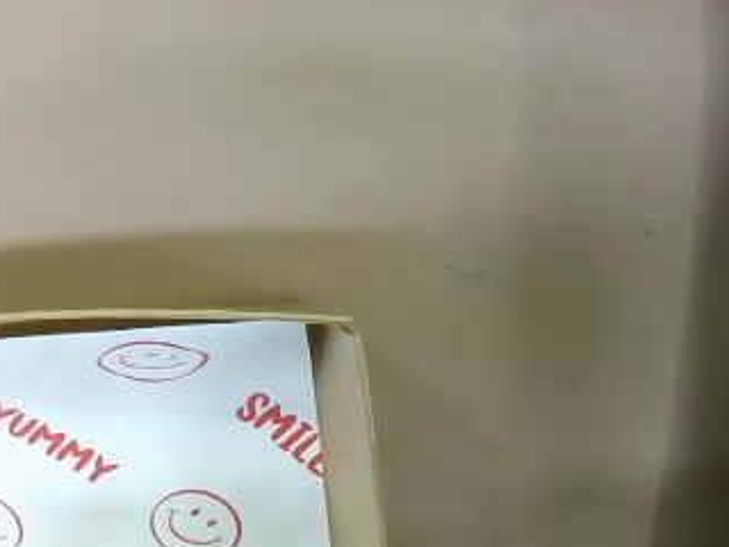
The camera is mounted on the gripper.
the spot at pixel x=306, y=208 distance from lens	5.2 in
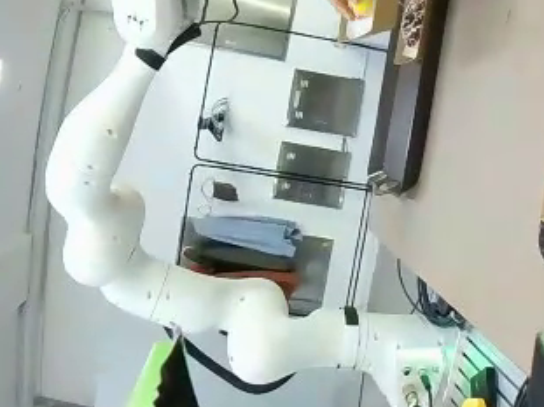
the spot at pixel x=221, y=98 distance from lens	169.8 in
